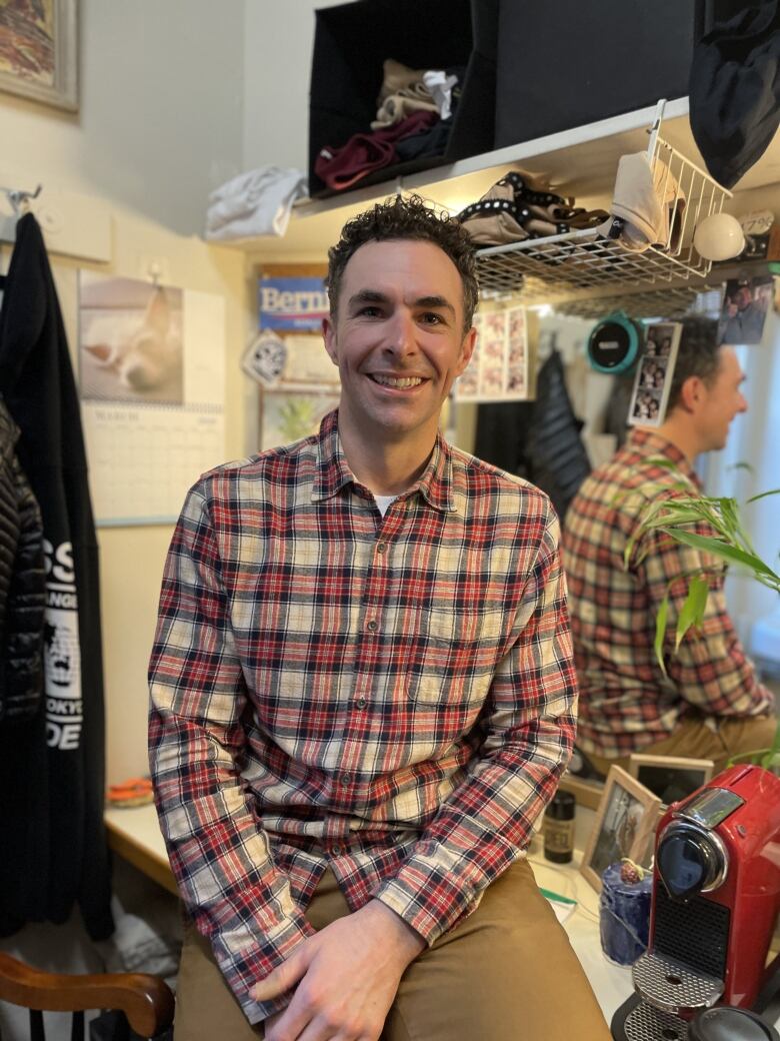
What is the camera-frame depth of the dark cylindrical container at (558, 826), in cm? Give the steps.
Opposite edges: (560, 789), (557, 864)
Actual size across the line of sight ≈ 13.9 cm
Size in pixels = √((560 - 557)² + (864 - 789)²) = 75 px
Focal length ≈ 770 px
Distance from the camera = focal length × actual size / size in pixels = 770 × 13.9 / 75 = 142.7 cm
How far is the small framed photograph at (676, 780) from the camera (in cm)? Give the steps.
Opposite edges: (627, 767), (713, 774)
Actual size across the line of sight ≈ 15.9 cm
Size in pixels = √((713 - 627)² + (774 - 767)²) = 86 px
Distance from the camera = focal length × actual size / size in pixels = 770 × 15.9 / 86 = 142.4 cm
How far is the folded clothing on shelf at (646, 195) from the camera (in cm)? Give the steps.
Opposite edges: (641, 151), (641, 251)
Actual size across the line of sight ≈ 13.6 cm
Size in pixels = 251 - 151 = 100 px
Distance from the camera = focal length × actual size / size in pixels = 770 × 13.6 / 100 = 104.7 cm
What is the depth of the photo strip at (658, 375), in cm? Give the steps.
Opposite edges: (664, 322), (644, 428)
Actual size across the line of sight ≈ 20.5 cm
Size in pixels = √((664 - 644)² + (428 - 322)²) = 108 px
Distance from the camera = focal length × actual size / size in pixels = 770 × 20.5 / 108 = 146.2 cm
